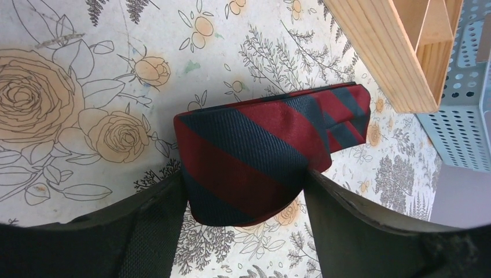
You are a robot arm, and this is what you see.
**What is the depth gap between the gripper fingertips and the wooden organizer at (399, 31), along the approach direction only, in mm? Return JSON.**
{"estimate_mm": 140}

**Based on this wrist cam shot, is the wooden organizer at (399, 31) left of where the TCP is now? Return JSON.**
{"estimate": false}

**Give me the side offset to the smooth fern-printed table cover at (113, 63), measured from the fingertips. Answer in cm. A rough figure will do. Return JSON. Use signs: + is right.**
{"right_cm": -7}

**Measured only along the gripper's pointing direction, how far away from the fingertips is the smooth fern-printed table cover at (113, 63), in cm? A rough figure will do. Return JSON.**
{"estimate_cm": 3}

